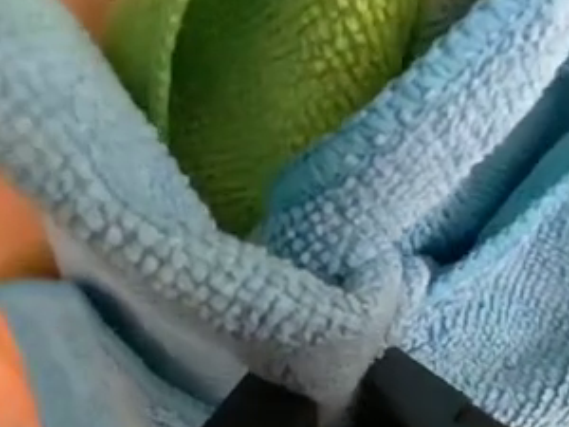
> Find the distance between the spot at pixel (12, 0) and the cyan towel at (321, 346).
6.0 centimeters.
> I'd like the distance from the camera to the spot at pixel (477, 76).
8.8 centimeters.
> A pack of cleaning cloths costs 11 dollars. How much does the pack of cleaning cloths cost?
The pack costs 11 dollars.
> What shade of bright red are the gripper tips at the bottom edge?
They are black, not red
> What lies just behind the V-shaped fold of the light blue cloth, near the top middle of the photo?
Green cloth
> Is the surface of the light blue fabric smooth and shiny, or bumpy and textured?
Bumpy and textured
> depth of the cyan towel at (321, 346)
8.4 centimeters.
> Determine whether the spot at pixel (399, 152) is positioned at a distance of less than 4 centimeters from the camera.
No.
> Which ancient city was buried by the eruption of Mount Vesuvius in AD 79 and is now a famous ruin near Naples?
The city was Pompeii.
